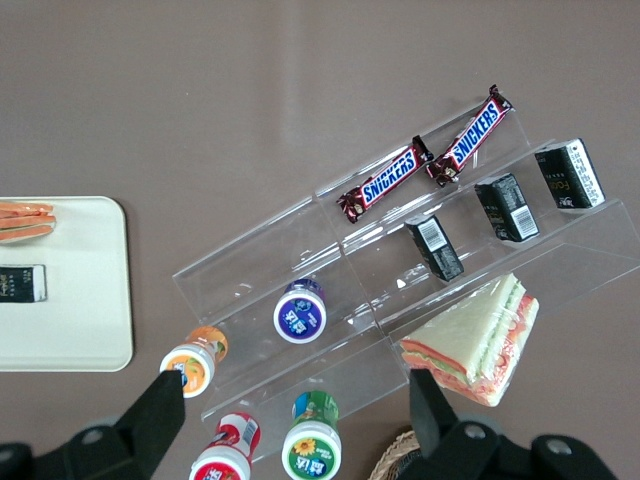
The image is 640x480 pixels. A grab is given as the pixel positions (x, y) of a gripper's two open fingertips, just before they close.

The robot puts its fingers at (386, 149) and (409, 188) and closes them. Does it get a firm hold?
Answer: Yes

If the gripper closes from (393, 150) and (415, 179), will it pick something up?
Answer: Yes

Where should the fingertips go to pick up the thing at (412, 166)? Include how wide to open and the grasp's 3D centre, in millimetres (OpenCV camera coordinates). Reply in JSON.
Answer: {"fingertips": [[380, 160], [395, 194]], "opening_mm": 52, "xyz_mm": [88, -87, 537]}

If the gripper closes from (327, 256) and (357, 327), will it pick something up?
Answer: No

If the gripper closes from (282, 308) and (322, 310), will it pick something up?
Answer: No

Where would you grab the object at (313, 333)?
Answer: [[270, 299], [334, 320]]

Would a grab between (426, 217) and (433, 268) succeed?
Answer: No

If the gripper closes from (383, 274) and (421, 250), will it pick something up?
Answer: No

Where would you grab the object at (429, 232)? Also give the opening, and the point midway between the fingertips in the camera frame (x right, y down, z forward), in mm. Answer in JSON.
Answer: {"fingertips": [[411, 257], [450, 234]], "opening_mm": 53, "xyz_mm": [125, 6, 450]}

